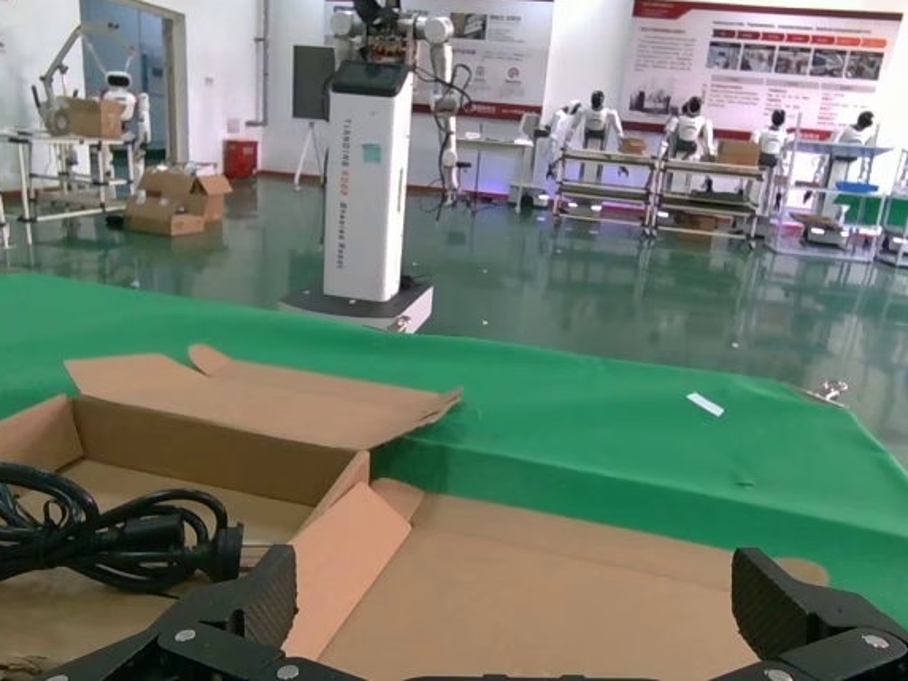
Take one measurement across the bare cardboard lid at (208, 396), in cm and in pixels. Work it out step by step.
Real span ≈ 30.6 cm
Edges: (73, 378), (426, 425)
Span in the image = √((426 - 73)² + (425 - 378)²) = 356 px
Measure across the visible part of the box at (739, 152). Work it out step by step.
Real span ≈ 36.2 cm
Edges: (719, 150), (760, 155)
Span in the image = √((760 - 719)² + (155 - 150)²) = 41 px
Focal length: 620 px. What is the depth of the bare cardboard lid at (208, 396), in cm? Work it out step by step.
Distance = focal length · real span / span in the image = 620 · 30.6 / 356 = 53.3 cm
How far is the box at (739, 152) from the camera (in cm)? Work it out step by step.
Distance = focal length · real span / span in the image = 620 · 36.2 / 41 = 547.4 cm
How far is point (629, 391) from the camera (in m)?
0.685
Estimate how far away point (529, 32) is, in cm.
610.3
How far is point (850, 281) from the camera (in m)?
4.771
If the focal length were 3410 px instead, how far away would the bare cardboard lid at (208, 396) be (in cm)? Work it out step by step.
Distance = focal length · real span / span in the image = 3410 · 30.6 / 356 = 293.1 cm
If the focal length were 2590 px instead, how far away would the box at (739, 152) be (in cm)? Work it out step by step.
Distance = focal length · real span / span in the image = 2590 · 36.2 / 41 = 2286.8 cm
